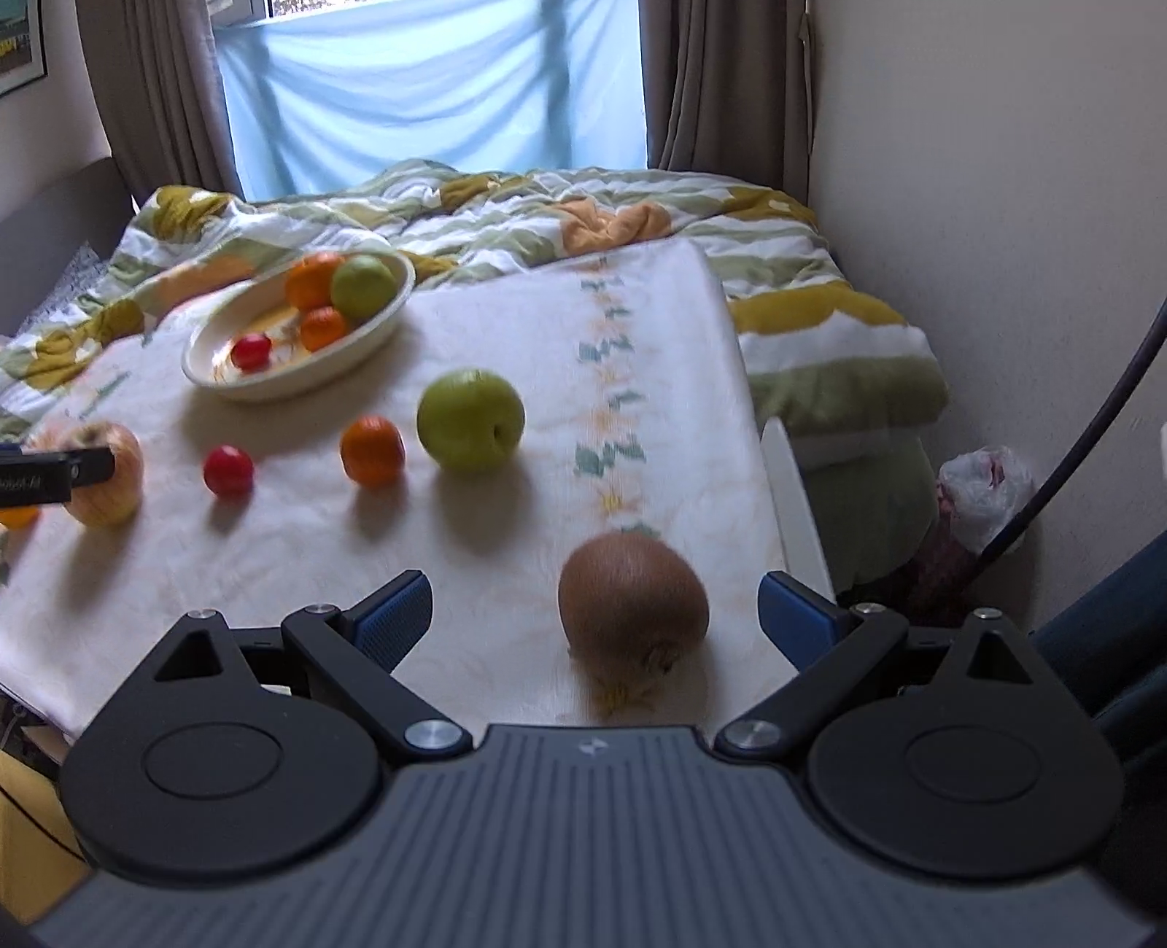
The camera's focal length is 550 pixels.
(1) Looking at the green apple at pixel (472, 416), how wide is it?
[a] 0.020 metres
[b] 0.033 metres
[c] 0.085 metres
[d] 0.053 metres
Solution: [d]
(2) How wide does the brown kiwi at pixel (634, 607) measure?
[a] 0.168 metres
[b] 0.113 metres
[c] 0.076 metres
[d] 0.051 metres
Solution: [d]
(3) What distance is the green apple at pixel (472, 416) from the camera at?
[a] 0.581 metres
[b] 0.377 metres
[c] 0.245 metres
[d] 0.894 metres
Solution: [c]
(4) Which is more close to camera, the brown kiwi at pixel (634, 607) or the small red fruit at pixel (228, 472)?
[a] the brown kiwi
[b] the small red fruit
Solution: [a]
